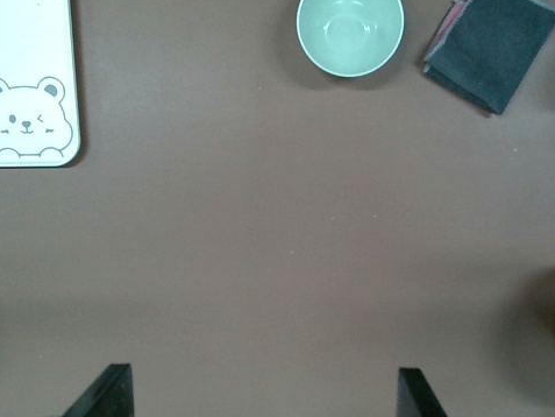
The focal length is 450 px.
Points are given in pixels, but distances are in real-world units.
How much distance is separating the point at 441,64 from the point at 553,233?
265 mm

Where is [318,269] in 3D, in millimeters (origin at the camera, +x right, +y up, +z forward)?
(54, -81, 592)

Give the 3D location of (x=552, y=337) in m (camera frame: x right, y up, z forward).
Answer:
(0.371, -0.174, 0.585)

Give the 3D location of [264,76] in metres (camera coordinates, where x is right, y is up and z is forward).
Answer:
(-0.015, 0.165, 0.566)

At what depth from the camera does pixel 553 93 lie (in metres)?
0.548

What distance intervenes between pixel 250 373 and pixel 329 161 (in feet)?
1.003

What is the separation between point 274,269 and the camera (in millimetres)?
595

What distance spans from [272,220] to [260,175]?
6.1 cm

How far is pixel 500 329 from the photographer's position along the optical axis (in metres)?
0.587

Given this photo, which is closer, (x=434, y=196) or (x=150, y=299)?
(x=434, y=196)

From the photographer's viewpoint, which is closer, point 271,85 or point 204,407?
point 271,85

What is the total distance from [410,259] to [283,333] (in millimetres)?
196

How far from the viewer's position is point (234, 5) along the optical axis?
1.830 feet

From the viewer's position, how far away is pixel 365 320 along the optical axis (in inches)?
23.48

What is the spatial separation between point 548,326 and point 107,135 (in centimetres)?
63.4

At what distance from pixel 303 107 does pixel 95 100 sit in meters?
0.263

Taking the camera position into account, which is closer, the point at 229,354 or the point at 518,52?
the point at 518,52

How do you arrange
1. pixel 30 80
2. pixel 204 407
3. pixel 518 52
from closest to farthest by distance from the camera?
pixel 518 52, pixel 30 80, pixel 204 407

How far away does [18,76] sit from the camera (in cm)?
58.0

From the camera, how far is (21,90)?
581mm

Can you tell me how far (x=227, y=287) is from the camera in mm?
601

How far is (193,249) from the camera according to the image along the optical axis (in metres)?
0.598

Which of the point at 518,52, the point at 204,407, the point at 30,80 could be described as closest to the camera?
the point at 518,52
